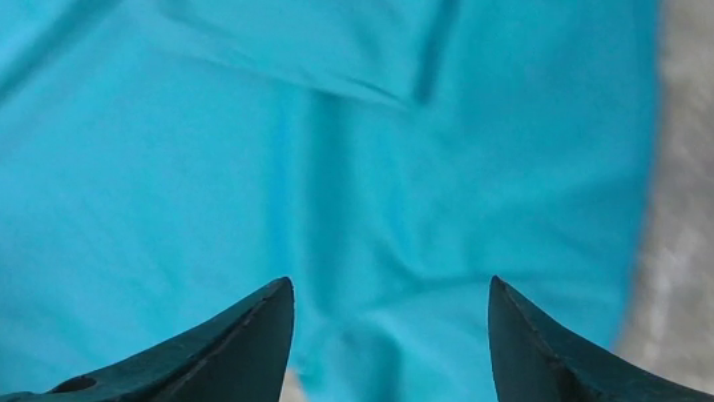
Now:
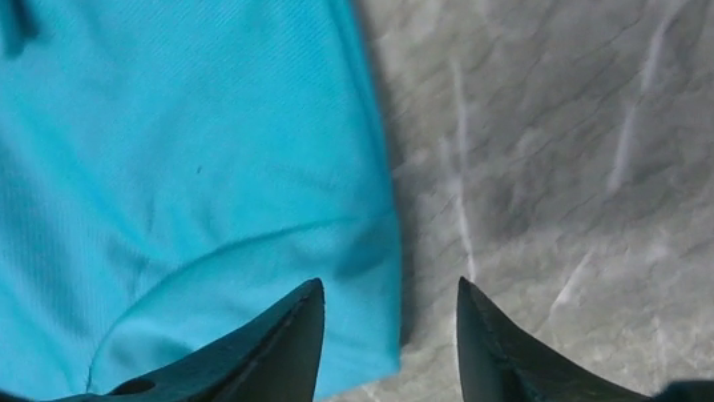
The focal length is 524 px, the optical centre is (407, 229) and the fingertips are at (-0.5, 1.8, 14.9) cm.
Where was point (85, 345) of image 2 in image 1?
[323, 322]
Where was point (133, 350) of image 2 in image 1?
[359, 337]
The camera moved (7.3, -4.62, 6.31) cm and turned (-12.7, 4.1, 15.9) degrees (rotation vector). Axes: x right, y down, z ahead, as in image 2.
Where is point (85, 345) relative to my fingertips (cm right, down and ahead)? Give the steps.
Same point in image 1: (323, 322)
Lens distortion: small
Corrected for the turn = (323, 322) rotated by (12.7, -4.1, -15.9) degrees = (299, 231)
Shift in x = 299 - 85 = 214 px
Pixels from centre = 299 - 407 = -108 px
Depth = (focal length * move right - pixels from centre * move ahead) / shift = (524 * 7.3 - (-108) * 6.31) / 214 = (3825.2 - (-681.48)) / 214 = 4506.68 / 214 = 21.1 cm
Right of the camera = (x - centre x) * depth / focal length = (85 - 407) * 21.1 / 524 = -13.0 cm
Down from the camera = (y - centre y) * depth / focal length = (345 - 229) * 21.1 / 524 = 4.7 cm
Offset = (right, down, depth) - fingertips = (-13.0, 4.7, 21.1) - (-0.5, 1.8, 14.9) = (-12.5, 2.9, 6.2) cm
Between the fingers? no
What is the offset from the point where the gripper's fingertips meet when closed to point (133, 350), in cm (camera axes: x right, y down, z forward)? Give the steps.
Same point in image 1: (359, 337)
Lens distortion: small
Corrected for the turn = (359, 337) rotated by (12.7, -4.1, -15.9) degrees = (338, 235)
Shift in x = 338 - 133 = 205 px
Pixels from centre = 338 - 407 = -69 px
Depth = (focal length * move right - pixels from centre * move ahead) / shift = (524 * 7.3 - (-69) * 6.31) / 205 = (3825.2 - (-435.39)) / 205 = 4260.59 / 205 = 20.8 cm
Right of the camera ~ -11.0 cm
Down from the camera ~ 4.9 cm
Offset = (right, down, depth) - fingertips = (-11.0, 4.9, 20.8) - (-0.5, 1.8, 14.9) = (-10.5, 3.1, 5.9) cm
Between the fingers? no
